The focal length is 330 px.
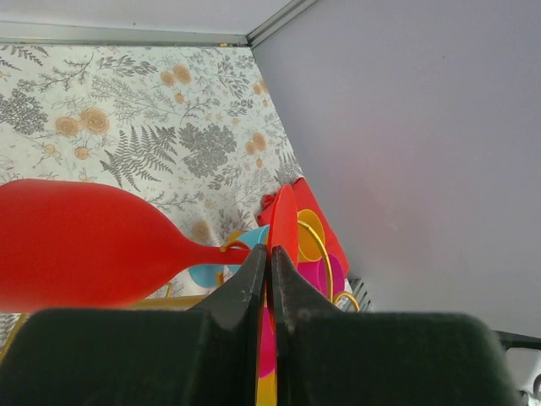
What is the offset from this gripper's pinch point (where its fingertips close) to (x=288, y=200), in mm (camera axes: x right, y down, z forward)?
(12, -22, 21)

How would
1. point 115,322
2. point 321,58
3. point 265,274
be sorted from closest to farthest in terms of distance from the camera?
point 115,322, point 265,274, point 321,58

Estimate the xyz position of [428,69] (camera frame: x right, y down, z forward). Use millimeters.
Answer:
(329, -289, 682)

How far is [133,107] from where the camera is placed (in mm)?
534

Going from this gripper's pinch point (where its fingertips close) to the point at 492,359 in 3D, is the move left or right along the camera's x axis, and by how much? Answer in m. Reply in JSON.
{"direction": "right", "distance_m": 0.025}

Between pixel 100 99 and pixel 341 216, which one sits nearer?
pixel 100 99

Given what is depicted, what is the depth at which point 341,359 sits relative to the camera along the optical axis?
31mm

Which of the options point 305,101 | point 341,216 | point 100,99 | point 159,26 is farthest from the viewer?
point 341,216

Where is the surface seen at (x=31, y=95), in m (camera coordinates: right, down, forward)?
(-0.315, -0.147, 0.424)

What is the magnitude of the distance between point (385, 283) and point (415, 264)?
112 millimetres

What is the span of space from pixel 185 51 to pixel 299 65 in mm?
303

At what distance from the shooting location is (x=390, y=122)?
0.762 metres

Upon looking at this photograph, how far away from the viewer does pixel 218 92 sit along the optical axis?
69.6 centimetres

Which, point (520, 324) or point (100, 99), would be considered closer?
point (100, 99)

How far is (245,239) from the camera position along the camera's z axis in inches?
19.38

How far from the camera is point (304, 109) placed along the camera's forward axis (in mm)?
862

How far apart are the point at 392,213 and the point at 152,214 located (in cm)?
76.2

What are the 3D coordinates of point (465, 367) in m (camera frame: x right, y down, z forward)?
(0.018, 0.015, 0.031)

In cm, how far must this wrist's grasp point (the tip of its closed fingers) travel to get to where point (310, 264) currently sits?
40.5

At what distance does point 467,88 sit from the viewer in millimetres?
658

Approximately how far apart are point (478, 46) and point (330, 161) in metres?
0.396

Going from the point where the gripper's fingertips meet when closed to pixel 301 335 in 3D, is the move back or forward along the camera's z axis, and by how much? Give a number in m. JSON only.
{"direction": "back", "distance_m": 0.116}

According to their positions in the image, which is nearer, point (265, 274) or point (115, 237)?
point (265, 274)

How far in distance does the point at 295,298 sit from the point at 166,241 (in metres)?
0.104

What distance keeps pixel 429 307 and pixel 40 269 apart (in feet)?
3.060

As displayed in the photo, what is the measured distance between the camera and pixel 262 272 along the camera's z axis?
0.353 ft

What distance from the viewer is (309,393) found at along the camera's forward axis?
0.097 feet
